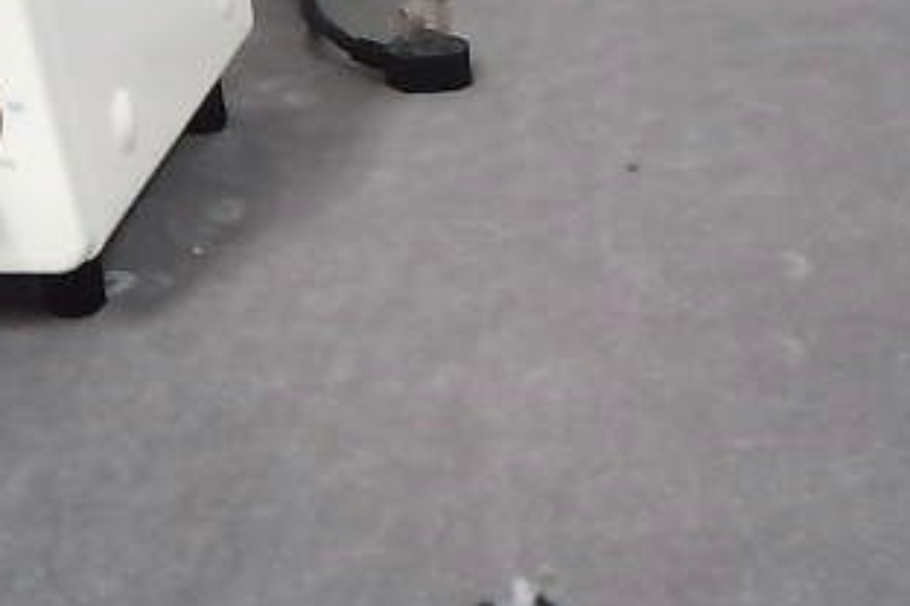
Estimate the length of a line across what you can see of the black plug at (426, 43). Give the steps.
Real span ≈ 3.6 cm
Opposite edges: (386, 43), (468, 43)
Span in pixels = 468 − 386 = 82 px
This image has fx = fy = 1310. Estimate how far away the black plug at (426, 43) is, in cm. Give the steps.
Distance = focal length × real span ÷ span in pixels = 1310 × 3.6 ÷ 82 = 57.5 cm
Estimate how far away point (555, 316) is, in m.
0.407
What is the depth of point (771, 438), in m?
0.351
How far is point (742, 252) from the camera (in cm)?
43.8
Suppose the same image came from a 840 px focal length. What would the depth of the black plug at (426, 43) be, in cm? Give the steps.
Distance = focal length × real span ÷ span in pixels = 840 × 3.6 ÷ 82 = 36.9 cm
